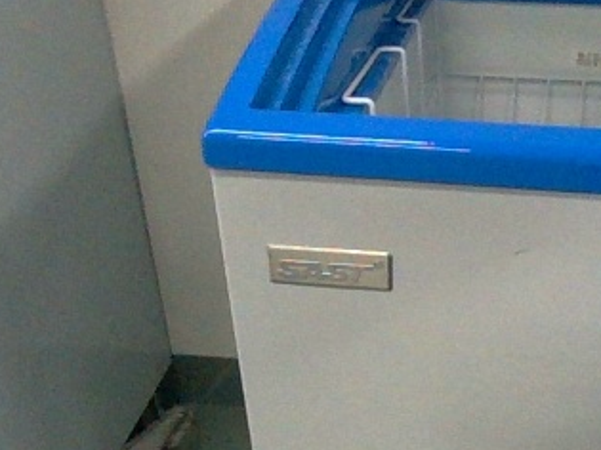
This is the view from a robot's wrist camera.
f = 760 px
**Question:** Tell me if the point at <271, 48> is nearer to the camera than 200 millimetres.
(1) Yes (2) No
**Answer:** 2

**Question:** What distance separates the point at <380, 164> from the camera?
(1) 639 millimetres (2) 383 millimetres (3) 230 millimetres
**Answer:** 2

**Question:** Compute the depth difference, the point at <437, 412> minus the point at <466, 210>.
(1) 37 millimetres (2) 64 millimetres (3) 112 millimetres (4) 21 millimetres
**Answer:** 2

**Question:** Distance from camera: which is greater, the point at <460, 73> or the point at <476, 342>?
(1) the point at <460, 73> (2) the point at <476, 342>
**Answer:** 1

**Question:** Compute the norm of the vector from the point at <466, 210> to the point at <460, 73>.
(1) 255 millimetres (2) 517 millimetres
**Answer:** 2

